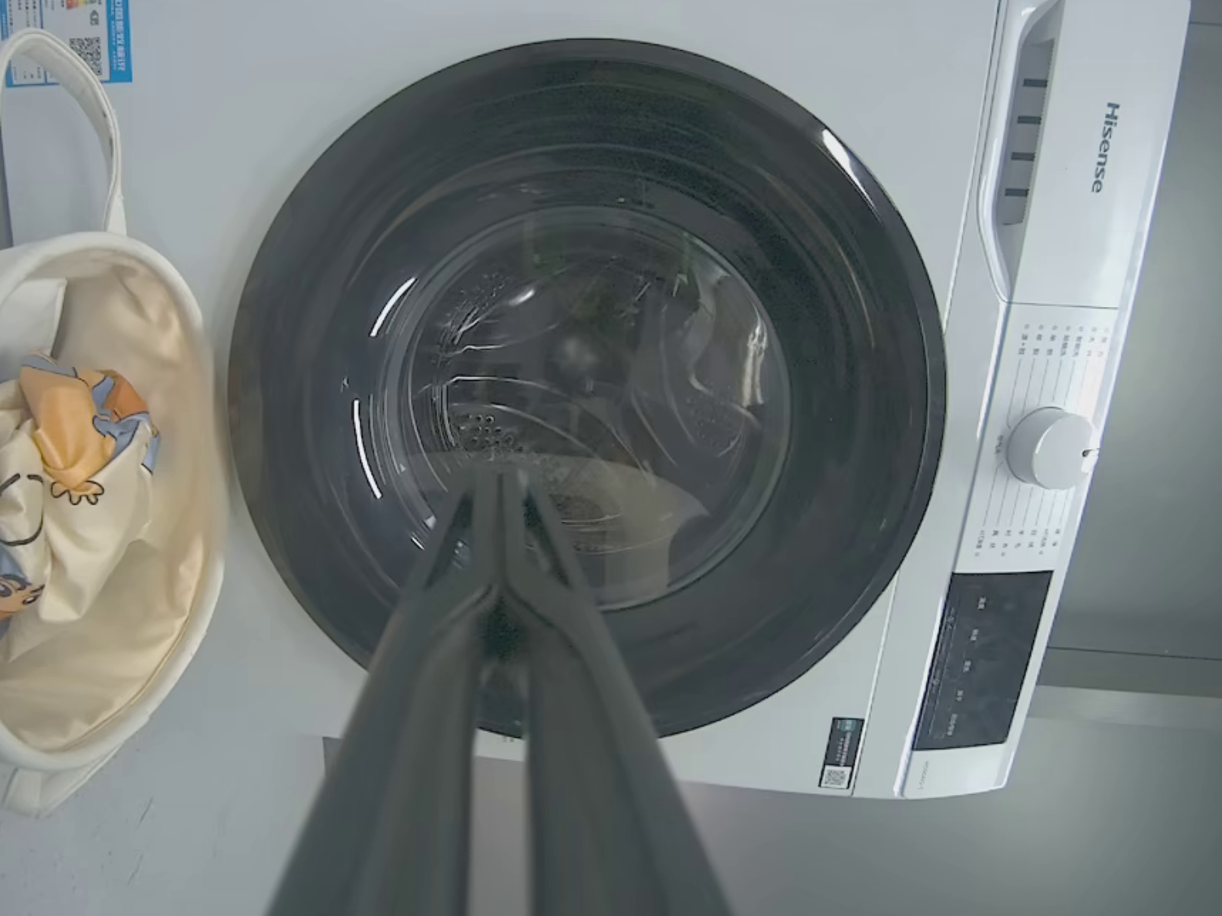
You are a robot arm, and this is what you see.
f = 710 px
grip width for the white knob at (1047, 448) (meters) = 0.053
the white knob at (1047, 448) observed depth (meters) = 0.469
